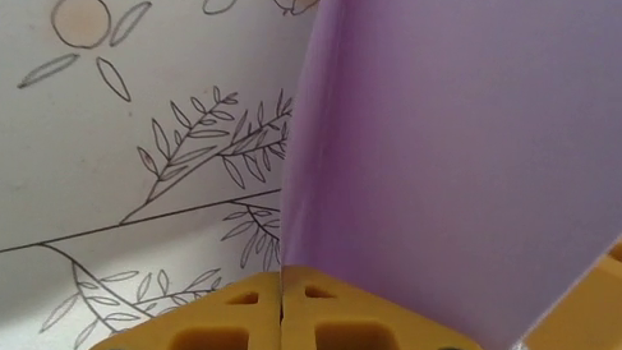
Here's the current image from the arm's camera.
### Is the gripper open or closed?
It looks closed.

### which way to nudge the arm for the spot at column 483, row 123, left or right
right

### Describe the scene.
A close view shows a yellow-orange gripper at the bottom edge, in front of a smooth purple sheet-like object that fills much of the right side. On the left is a pale surface decorated with dark line drawings of leafy branches and a round shape. Another yellow-orange part is visible at the lower right.

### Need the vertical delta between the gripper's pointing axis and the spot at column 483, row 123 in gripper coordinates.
3.9 cm up

